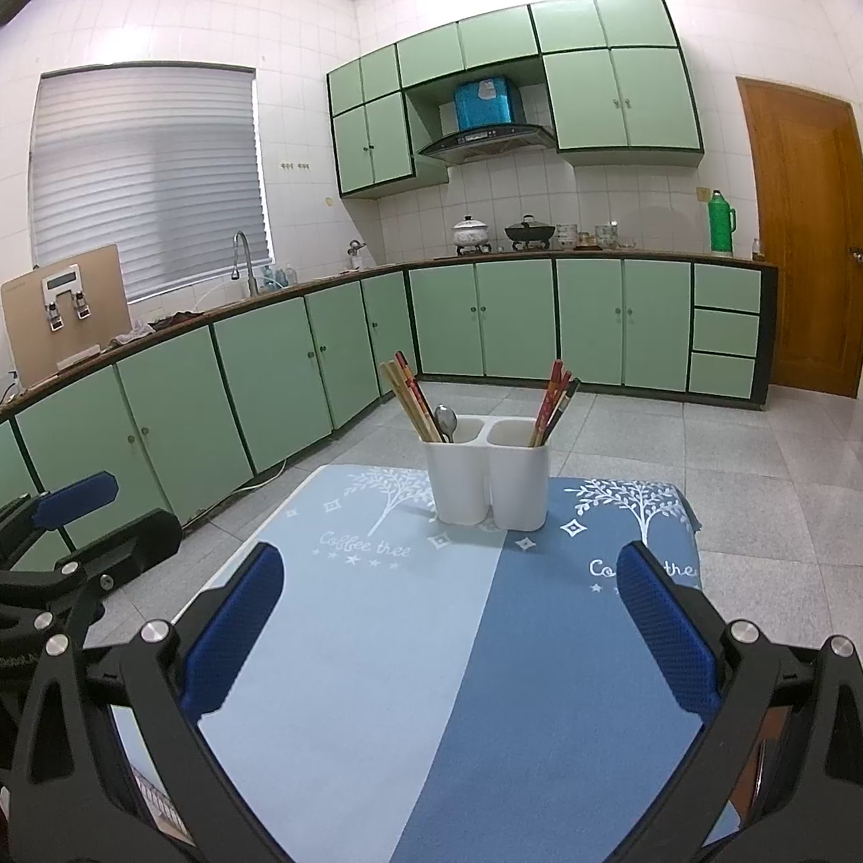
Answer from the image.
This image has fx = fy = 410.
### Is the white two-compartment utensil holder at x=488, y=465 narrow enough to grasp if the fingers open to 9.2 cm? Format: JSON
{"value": false}

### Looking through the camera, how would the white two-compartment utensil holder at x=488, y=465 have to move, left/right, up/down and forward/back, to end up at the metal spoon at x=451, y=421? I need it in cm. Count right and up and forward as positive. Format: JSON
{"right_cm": -4.2, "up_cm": 5.2, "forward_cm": 5.4}

